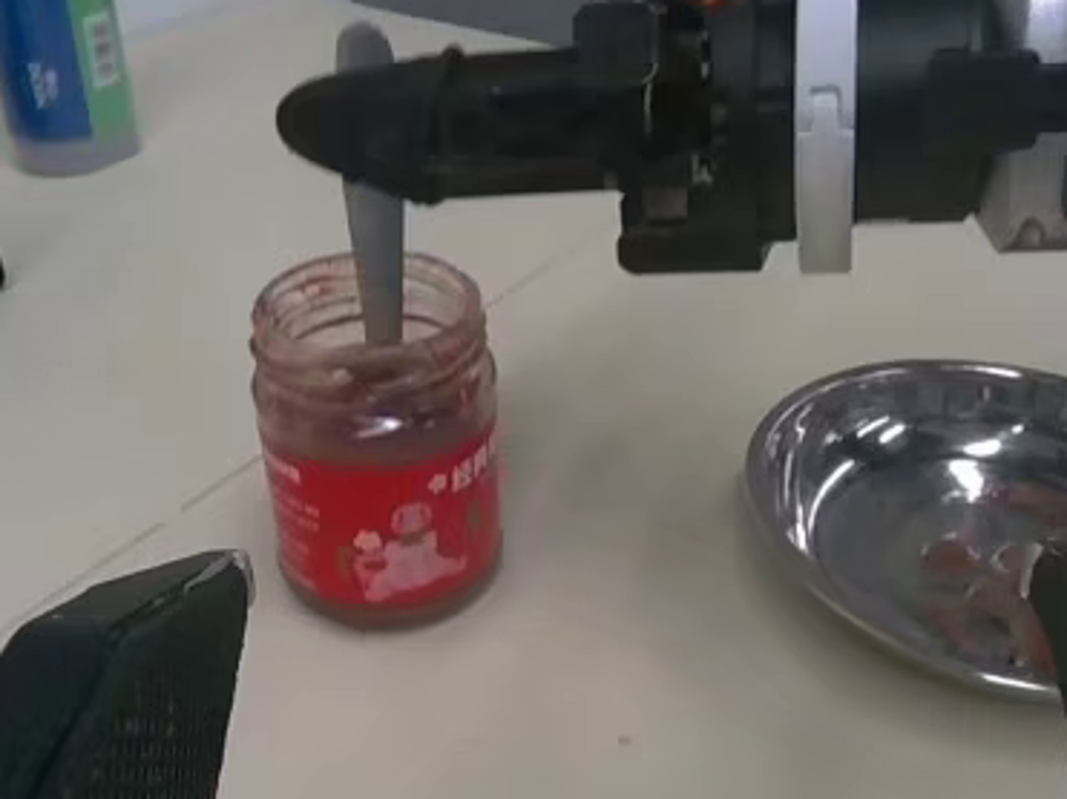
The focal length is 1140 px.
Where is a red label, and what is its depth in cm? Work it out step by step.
Position in the image: (372, 536)
Edge pixels: (280, 533), (498, 514)
Apparent span = √((498 - 280)² + (533 - 514)²) = 219 px
True span ≈ 5.2 cm
Depth = focal length · true span / apparent span = 1140 · 5.2 / 219 = 27.1 cm
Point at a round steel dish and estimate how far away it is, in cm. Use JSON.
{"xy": [910, 484], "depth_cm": 32.5}
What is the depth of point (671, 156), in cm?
20.6
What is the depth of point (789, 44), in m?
0.192
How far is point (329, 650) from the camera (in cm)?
27.6
